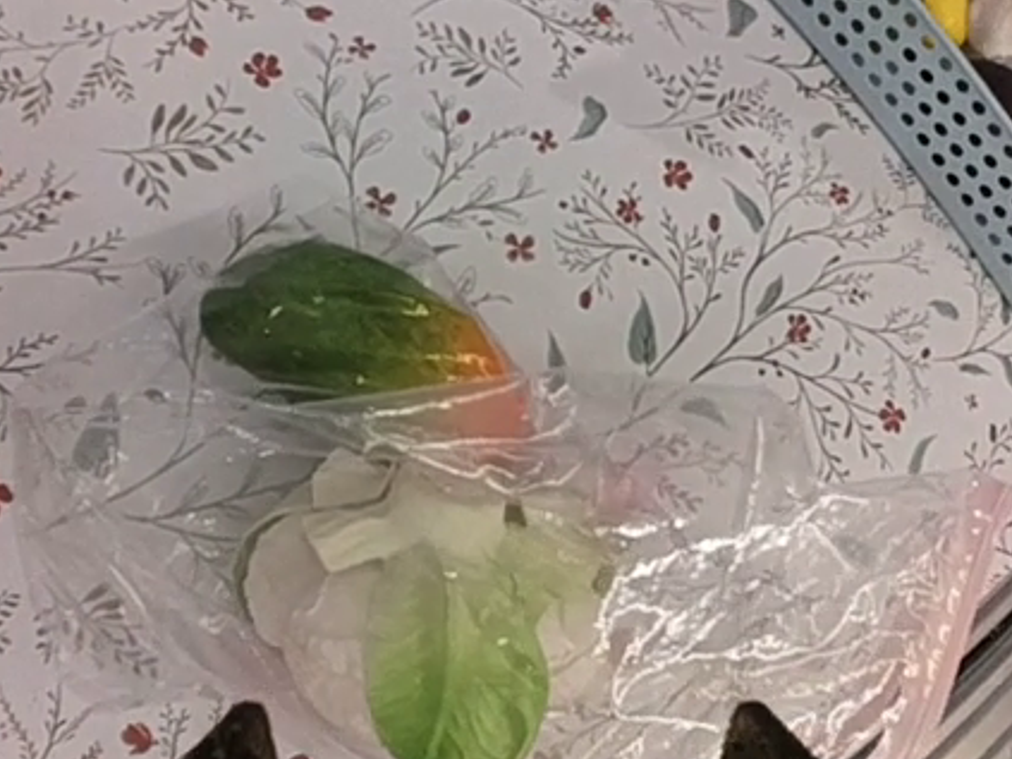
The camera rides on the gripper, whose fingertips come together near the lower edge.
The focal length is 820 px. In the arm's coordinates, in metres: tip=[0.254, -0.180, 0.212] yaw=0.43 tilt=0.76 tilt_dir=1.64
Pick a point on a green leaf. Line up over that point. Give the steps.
Green leaf: pixel (448, 733)
Spot straight below the gripper: (322, 614)
Error right in the picture ≈ 0.023 m
Error up in the picture ≈ -0.025 m
Picture right, in the arm's axes = (cos(yaw), sin(yaw)) = (cos(0.43), sin(0.43)) = (0.909, 0.417)
Picture up, in the arm's axes = (-sin(yaw), cos(yaw)) = (-0.417, 0.909)
Move = error right × picture right + error up × picture up = 0.023 × (0.909, 0.417) + (-0.025) × (-0.417, 0.909) = (0.031, -0.013) m
New position = tip + move = (0.254, -0.180) + (0.031, -0.013) = (0.285, -0.193) m
Length of the move = √(0.031² + (-0.013)²) = 0.034 m
Already lined up (within 0.02 m)? 0.034 ≥ 0.02, so no
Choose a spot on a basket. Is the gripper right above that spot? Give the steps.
Basket: pixel (864, 17)
Spot straight below the gripper: (322, 614)
Error right in the picture ≈ 0.260 m
Error up in the picture ≈ 0.292 m
Picture right, in the arm's axes = (cos(yaw), sin(yaw)) = (cos(0.43), sin(0.43)) = (0.909, 0.417)
Picture up, in the arm's axes = (-sin(yaw), cos(yaw)) = (-0.417, 0.909)
Move = error right × picture right + error up × picture up = 0.260 × (0.909, 0.417) + 0.292 × (-0.417, 0.909) = (0.115, 0.374) m
New position = tip + move = (0.254, -0.180) + (0.115, 0.374) = (0.369, 0.194) m
Length of the move = √(0.115² + 0.374²) = 0.391 m
Lined up (within 0.02 m)? 0.391 ≥ 0.02, so no
